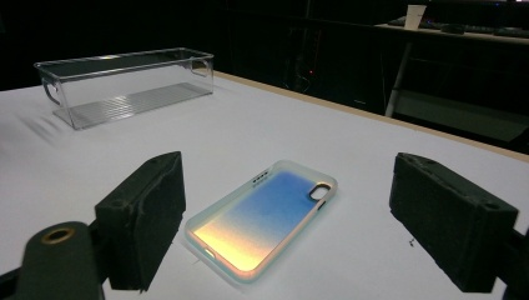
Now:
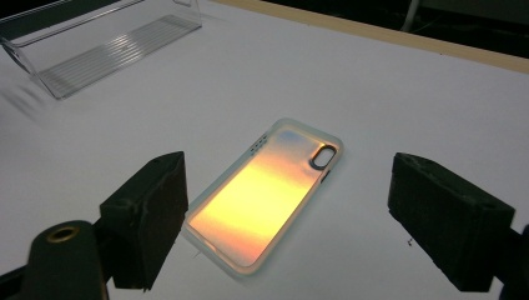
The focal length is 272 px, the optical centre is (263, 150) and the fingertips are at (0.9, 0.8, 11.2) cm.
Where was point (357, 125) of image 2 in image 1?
[348, 172]
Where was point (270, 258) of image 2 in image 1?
[271, 266]
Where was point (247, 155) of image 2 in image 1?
[249, 185]
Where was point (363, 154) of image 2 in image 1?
[355, 193]
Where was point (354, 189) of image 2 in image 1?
[348, 219]
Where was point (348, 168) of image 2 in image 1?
[342, 203]
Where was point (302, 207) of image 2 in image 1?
[301, 228]
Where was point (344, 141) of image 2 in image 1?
[338, 181]
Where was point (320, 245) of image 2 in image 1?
[318, 260]
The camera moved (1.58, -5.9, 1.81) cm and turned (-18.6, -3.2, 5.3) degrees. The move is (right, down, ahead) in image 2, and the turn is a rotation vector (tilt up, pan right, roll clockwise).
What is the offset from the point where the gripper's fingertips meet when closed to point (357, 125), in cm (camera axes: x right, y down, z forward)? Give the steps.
In image 1: (348, 172)
Lens distortion: small
Corrected for the turn = (348, 172) rotated by (18.6, 3.2, -5.3) degrees = (366, 73)
Disparity in y = 73 − 125 = -52 px
Pixels from centre = 73 − 150 = -77 px
Depth = (focal length × move down − pixels from centre × move ahead) ÷ disparity = (272 × (-5.9) − (-77) × 1.81) ÷ (-52) = (-1604.8 − (-139.37)) ÷ (-52) = -1465.43 ÷ (-52) = 28.2 cm
Right of the camera = (x − centre x) × depth ÷ focal length = (357 − 263) × 28.2 ÷ 272 = 9.7 cm
Down from the camera = (y − centre y) × depth ÷ focal length = (125 − 150) × 28.2 ÷ 272 = -2.6 cm
Offset = (right, down, depth) − fingertips = (9.7, -2.6, 28.2) − (0.9, 0.8, 11.2) = (8.8, -3.4, 17.0) cm
Is that point where the fingertips would close? no
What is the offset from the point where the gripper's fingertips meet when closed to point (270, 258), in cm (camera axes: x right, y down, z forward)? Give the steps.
In image 1: (271, 266)
Lens distortion: small
Corrected for the turn = (271, 266) rotated by (18.6, 3.2, -5.3) degrees = (291, 170)
Disparity in y = 170 − 258 = -88 px
Pixels from centre = 170 − 150 = 20 px
Depth = (focal length × move down − pixels from centre × move ahead) ÷ disparity = (272 × (-5.9) − 20 × 1.81) ÷ (-88) = (-1604.8 − 36.2) ÷ (-88) = -1641 ÷ (-88) = 18.6 cm
Right of the camera = (x − centre x) × depth ÷ focal length = (270 − 263) × 18.6 ÷ 272 = 0.5 cm
Down from the camera = (y − centre y) × depth ÷ focal length = (258 − 150) × 18.6 ÷ 272 = 7.4 cm
Offset = (right, down, depth) − fingertips = (0.5, 7.4, 18.6) − (0.9, 0.8, 11.2) = (-0.4, 6.6, 7.4) cm
Is that point where the fingertips would close? no
